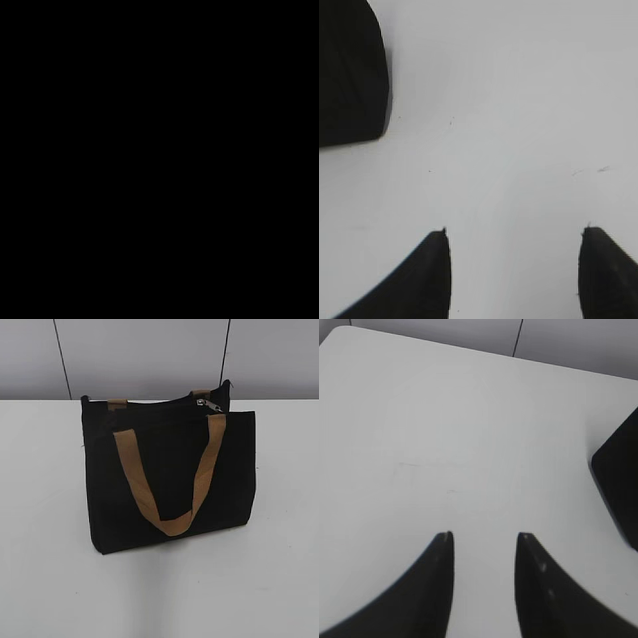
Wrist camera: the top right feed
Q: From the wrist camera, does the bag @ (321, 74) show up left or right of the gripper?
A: Left
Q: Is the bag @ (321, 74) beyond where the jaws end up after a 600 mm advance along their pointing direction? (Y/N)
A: N
